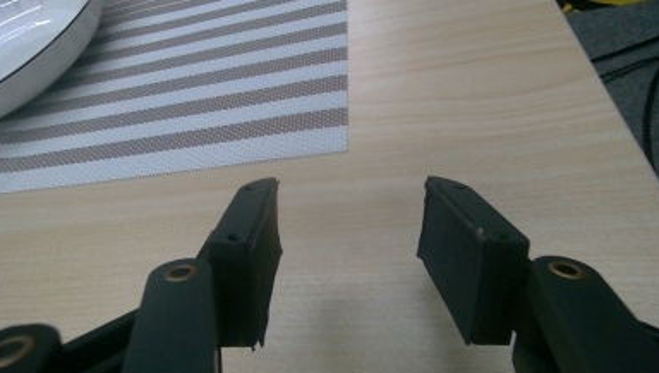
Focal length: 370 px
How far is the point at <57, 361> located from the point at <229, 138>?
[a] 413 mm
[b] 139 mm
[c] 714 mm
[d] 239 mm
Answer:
b
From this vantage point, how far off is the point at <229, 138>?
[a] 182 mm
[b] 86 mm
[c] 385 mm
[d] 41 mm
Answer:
a
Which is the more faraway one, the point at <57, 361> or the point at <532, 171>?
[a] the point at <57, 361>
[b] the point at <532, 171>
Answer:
b
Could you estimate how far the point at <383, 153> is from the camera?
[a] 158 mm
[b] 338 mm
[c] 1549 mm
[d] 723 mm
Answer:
a
